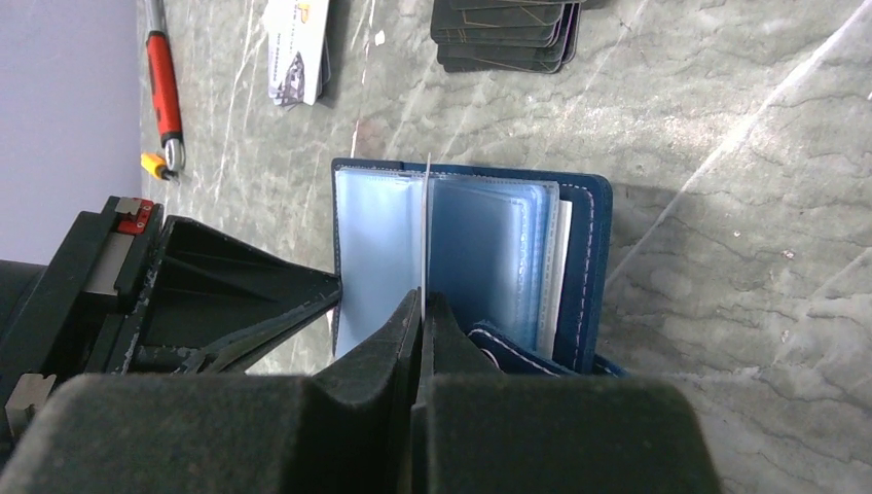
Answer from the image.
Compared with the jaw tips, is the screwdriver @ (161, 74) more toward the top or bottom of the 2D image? The screwdriver @ (161, 74) is closer to the top edge than the jaw tips.
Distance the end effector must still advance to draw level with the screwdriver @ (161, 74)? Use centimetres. It's 31.7 centimetres.
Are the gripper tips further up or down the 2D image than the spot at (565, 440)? The gripper tips are further up in the 2D image.
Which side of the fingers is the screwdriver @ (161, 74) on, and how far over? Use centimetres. Roughly 26.8 centimetres left for the screwdriver @ (161, 74).
